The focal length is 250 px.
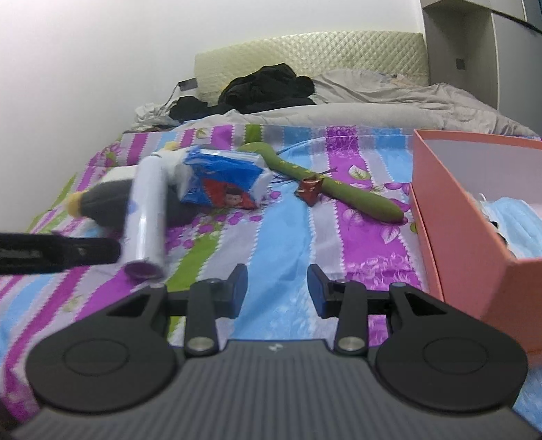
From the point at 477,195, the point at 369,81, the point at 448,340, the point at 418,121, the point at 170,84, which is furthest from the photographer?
the point at 170,84

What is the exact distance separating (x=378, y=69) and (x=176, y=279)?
1.96 meters

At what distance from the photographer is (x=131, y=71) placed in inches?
61.28

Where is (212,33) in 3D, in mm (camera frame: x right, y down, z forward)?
(-485, -1505, 1648)

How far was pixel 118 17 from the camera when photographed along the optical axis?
1253 mm

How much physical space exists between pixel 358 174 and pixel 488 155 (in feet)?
0.84

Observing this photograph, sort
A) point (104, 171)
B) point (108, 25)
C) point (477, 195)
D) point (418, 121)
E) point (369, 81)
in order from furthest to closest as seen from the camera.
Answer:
1. point (108, 25)
2. point (369, 81)
3. point (104, 171)
4. point (418, 121)
5. point (477, 195)

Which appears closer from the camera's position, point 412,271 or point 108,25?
point 412,271

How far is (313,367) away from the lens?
5.0 cm

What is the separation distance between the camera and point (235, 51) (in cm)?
166.2

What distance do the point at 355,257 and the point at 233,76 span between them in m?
1.90

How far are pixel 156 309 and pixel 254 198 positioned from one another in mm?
354

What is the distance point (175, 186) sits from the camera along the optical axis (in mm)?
424

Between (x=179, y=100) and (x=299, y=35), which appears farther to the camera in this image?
(x=179, y=100)

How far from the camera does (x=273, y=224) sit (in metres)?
0.38

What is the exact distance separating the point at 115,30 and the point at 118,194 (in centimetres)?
186.6

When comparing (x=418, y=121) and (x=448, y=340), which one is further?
(x=418, y=121)

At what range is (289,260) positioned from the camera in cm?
29.5

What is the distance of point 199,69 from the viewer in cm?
177.3

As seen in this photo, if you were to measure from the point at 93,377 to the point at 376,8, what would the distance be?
7.589 ft

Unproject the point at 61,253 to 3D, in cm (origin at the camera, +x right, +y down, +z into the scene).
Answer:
(-18.2, 3.2, 16.8)

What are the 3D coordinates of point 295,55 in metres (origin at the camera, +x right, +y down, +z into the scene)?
(0.178, -1.230, 1.633)

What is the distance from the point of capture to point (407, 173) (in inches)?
17.67
